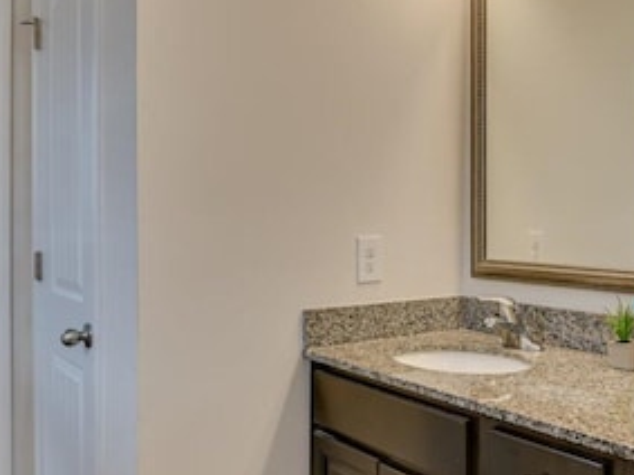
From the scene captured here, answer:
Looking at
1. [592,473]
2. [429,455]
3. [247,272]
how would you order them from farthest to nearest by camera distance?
[247,272], [429,455], [592,473]

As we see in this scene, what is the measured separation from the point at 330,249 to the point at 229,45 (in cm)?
57

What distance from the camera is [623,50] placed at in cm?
176

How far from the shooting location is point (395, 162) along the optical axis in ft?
6.58

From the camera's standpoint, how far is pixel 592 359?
170 centimetres

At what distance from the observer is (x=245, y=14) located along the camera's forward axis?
174 cm

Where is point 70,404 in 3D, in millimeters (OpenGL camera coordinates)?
(-685, -471, -2141)

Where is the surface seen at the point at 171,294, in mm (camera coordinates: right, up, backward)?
(-318, -126, -1658)

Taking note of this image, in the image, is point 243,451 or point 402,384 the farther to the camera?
point 243,451

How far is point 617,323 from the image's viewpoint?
63.6 inches

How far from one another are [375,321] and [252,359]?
14.8 inches

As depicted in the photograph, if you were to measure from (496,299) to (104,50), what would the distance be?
1205mm

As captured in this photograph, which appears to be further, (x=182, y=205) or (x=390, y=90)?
(x=390, y=90)

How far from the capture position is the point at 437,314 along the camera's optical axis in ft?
6.92

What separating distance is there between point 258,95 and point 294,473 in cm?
96

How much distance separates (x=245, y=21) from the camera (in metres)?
1.74

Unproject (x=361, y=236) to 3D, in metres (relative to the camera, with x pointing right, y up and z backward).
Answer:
(0.13, 0.00, -1.94)

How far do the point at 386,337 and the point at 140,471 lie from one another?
0.71 metres

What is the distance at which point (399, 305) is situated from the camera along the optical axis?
6.62ft

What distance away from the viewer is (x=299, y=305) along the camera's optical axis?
185cm

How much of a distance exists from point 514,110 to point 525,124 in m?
0.05

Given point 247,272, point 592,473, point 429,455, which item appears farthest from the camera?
point 247,272
